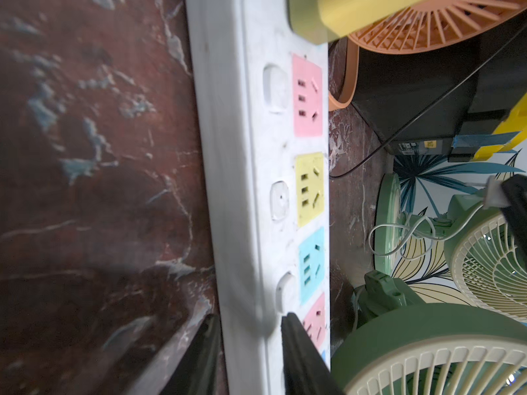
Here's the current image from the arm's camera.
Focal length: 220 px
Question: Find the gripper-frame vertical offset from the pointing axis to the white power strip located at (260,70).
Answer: up: 90 mm

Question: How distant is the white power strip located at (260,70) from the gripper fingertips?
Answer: 95 mm

